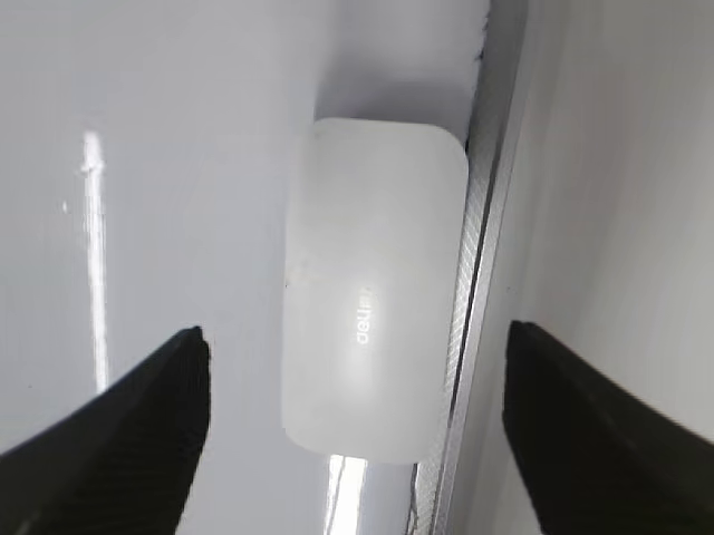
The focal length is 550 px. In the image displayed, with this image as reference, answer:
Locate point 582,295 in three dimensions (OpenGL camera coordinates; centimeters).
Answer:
(9.2, -2.0, -22.7)

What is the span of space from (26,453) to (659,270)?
0.723ft

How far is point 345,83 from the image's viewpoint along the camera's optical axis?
0.21 meters

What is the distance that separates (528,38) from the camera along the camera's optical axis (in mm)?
204

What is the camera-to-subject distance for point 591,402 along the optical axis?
85mm

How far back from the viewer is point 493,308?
0.23 meters

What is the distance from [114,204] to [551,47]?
0.19 m

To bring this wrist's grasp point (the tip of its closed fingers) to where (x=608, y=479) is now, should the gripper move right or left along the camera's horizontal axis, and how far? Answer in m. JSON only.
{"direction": "right", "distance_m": 0.035}

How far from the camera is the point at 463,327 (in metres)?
0.23

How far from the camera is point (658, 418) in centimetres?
8.1

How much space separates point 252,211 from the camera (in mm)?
231

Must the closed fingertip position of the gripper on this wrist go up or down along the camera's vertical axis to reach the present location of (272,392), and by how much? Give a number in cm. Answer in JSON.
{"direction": "down", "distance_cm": 4.2}

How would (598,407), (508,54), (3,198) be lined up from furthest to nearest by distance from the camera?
(3,198)
(508,54)
(598,407)

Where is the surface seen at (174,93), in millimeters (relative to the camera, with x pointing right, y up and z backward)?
(-75, 62, -223)

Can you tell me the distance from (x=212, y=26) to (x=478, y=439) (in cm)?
20.9

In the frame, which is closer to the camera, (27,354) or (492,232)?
(492,232)

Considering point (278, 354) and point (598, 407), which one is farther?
point (278, 354)

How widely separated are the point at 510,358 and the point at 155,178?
0.579ft

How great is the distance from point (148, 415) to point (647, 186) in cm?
19.6

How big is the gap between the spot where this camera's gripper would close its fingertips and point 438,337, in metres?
0.09

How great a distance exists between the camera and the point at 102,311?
9.99 inches

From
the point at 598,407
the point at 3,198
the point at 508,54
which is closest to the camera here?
the point at 598,407

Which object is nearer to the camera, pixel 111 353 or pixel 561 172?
pixel 561 172

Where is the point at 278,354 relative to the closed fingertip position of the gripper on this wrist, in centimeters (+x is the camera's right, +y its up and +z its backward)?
(-3.5, -2.3, -12.5)

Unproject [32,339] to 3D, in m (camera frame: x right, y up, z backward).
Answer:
(-0.155, -0.044, -0.263)

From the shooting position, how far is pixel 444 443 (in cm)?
24.5

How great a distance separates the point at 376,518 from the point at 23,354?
0.19m
